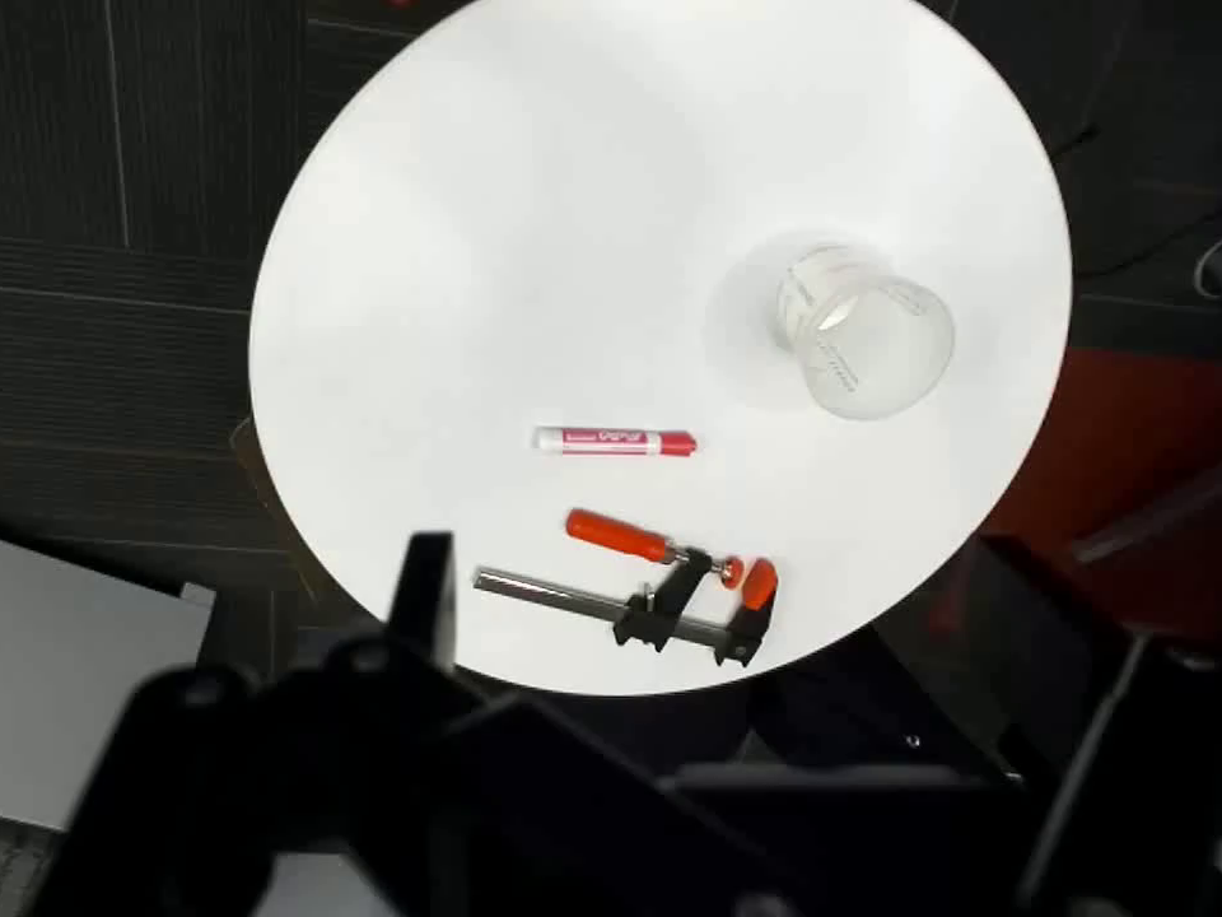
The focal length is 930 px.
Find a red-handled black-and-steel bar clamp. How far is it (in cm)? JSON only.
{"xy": [649, 620], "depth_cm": 79.2}
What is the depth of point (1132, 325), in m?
1.57
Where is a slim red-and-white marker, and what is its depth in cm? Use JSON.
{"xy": [614, 442], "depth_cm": 71.5}
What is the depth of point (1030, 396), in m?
0.72
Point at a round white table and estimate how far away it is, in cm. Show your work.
Pixel: (497, 229)
Opposite edges: (248, 348), (1064, 348)
Span in pixels = 1064 - 248 = 816 px
True span: about 60.0 cm
Distance = focal length * true span / span in pixels = 930 * 60.0 / 816 = 68.4 cm
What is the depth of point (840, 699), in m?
1.00
